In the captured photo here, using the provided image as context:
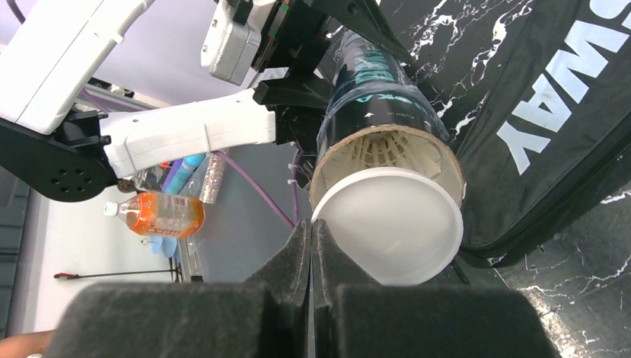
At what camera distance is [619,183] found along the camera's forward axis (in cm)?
28.6

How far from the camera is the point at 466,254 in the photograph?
0.363 metres

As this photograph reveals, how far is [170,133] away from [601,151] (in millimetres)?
431

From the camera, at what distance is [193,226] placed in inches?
30.29

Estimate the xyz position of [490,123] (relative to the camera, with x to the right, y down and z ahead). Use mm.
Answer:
(196, -63, 367)

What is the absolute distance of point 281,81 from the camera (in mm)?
305

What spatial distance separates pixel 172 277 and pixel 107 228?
55.9 centimetres

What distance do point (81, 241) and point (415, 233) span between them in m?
2.566

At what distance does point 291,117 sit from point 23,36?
10.23 inches

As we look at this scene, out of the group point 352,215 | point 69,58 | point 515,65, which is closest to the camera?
point 352,215

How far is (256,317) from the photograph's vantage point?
0.033 meters

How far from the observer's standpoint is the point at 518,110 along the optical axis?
35.1 centimetres

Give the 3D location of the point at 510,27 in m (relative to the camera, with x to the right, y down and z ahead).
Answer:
(0.226, -0.175, 0.379)

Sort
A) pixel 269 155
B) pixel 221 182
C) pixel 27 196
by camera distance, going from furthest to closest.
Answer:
pixel 27 196, pixel 221 182, pixel 269 155

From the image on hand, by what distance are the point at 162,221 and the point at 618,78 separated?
2.507 feet

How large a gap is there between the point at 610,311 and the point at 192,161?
0.830m

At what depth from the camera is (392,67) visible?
0.759 ft

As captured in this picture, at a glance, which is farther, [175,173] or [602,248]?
[175,173]

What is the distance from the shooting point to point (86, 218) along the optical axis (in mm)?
2212

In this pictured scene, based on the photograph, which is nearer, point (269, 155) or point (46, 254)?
point (269, 155)

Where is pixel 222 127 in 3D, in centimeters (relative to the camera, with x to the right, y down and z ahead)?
(-11.2, -6.2, 39.8)

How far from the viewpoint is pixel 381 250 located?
14.0cm
